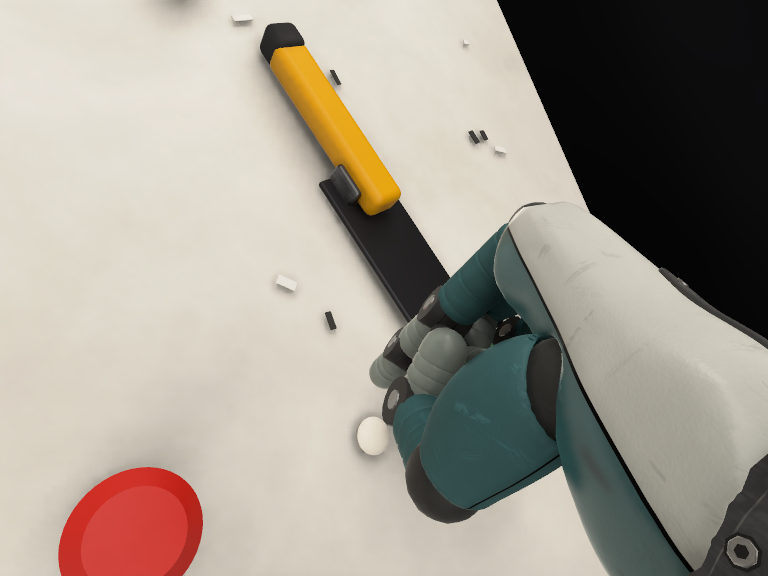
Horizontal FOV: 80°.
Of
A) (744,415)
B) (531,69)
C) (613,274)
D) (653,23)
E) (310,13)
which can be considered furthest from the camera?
(531,69)

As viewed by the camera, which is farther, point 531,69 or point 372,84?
point 531,69

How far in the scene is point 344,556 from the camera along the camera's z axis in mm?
316

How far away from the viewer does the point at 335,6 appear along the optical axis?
0.495 meters

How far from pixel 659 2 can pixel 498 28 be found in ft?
1.062

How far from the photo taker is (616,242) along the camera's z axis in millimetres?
110

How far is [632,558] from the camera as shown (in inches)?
2.71

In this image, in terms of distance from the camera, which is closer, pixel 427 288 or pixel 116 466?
pixel 116 466

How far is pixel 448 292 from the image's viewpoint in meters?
0.157

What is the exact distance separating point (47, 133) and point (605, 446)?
0.370 m

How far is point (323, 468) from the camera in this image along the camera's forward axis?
1.075 feet

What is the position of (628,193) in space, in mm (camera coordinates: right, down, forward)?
(452, -175, 852)

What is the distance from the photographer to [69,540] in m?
0.189

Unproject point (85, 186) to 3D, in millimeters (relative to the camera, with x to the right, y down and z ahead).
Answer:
(-199, -68, 307)

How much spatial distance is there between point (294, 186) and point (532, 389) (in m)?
0.335

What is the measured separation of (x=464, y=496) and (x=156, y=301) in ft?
0.865

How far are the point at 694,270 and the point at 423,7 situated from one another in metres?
0.614

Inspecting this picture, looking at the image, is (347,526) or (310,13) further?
(310,13)

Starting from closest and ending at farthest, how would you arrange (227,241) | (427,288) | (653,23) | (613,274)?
(613,274) < (227,241) < (427,288) < (653,23)

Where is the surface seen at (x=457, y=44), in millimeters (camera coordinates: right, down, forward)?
(94, -313, 592)

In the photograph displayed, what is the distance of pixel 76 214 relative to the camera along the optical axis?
0.299m

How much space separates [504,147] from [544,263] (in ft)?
1.652

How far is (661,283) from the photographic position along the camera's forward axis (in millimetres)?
95
